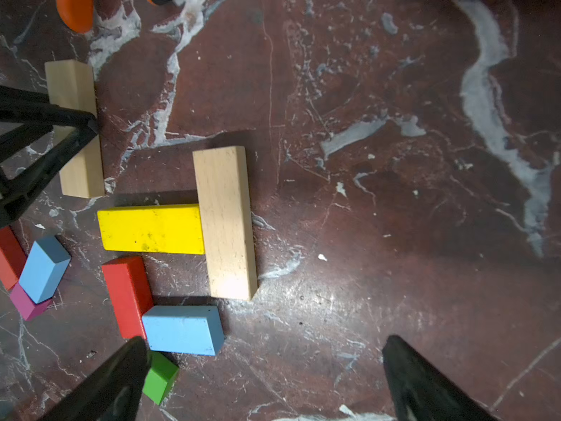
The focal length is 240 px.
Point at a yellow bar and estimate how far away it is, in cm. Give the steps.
Location: (153, 228)
Opposite edges: (150, 206), (152, 252)
Size in the image = √((152 - 150)² + (252 - 206)²) = 46 px
Physical size ≈ 3.1 cm
Distance from the camera = focal length · physical size / size in the image = 240 · 3.1 / 46 = 16.2 cm
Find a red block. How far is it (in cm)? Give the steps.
Location: (123, 271)
Opposite edges: (112, 304), (151, 293)
Size in the image = √((151 - 112)² + (304 - 293)²) = 41 px
Physical size ≈ 3.2 cm
Distance from the camera = focal length · physical size / size in the image = 240 · 3.2 / 41 = 18.7 cm
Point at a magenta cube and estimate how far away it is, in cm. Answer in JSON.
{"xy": [30, 310], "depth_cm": 23.9}
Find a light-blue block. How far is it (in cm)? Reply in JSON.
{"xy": [182, 329], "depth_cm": 17.6}
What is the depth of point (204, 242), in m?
0.156
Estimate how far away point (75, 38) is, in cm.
17.6
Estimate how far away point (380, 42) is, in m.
0.117
